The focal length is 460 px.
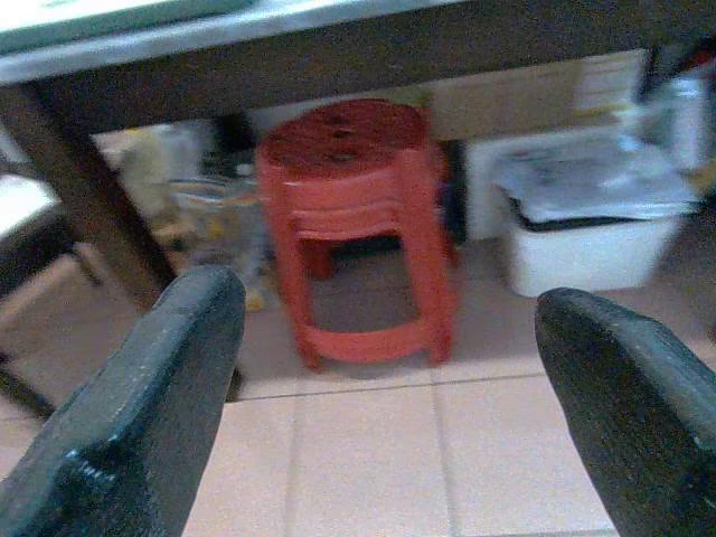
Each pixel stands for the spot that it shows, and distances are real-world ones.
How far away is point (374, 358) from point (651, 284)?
25.93 inches

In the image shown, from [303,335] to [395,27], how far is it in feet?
2.017

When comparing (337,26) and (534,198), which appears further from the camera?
(534,198)

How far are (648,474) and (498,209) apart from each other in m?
1.102

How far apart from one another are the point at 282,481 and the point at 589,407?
876 millimetres

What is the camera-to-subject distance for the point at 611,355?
0.074 meters

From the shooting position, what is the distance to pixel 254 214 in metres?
0.951

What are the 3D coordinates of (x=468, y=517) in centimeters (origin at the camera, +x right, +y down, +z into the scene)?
(18.1, 42.1, 76.3)

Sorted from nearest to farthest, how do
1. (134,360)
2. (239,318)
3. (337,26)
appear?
(134,360)
(239,318)
(337,26)

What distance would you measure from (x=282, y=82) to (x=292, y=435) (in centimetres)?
68.0

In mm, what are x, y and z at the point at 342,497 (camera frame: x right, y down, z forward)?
(-32, 413, 815)

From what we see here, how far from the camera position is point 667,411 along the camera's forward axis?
6.2 centimetres

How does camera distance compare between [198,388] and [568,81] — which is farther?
[568,81]

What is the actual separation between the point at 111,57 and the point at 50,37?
0.074 m

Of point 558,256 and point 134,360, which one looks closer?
point 134,360

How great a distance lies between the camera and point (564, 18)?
44.6 cm

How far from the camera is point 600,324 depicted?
77mm

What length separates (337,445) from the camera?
0.880 metres

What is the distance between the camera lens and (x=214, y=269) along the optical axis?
93mm

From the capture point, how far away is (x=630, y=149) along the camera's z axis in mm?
955

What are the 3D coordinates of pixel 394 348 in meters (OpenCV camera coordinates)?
(0.065, 0.157, 0.888)

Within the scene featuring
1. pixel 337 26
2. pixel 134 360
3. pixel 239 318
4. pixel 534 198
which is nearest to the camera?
pixel 134 360

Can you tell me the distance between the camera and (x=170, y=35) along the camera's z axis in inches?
16.68
